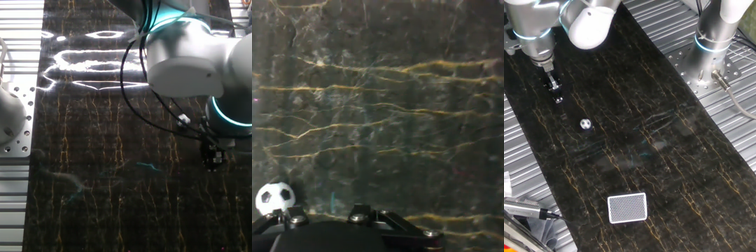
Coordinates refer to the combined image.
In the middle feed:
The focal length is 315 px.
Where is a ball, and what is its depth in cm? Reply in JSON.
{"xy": [274, 197], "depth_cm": 27.9}
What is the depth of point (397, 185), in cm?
30.8
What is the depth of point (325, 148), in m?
0.312
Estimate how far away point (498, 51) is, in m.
0.299
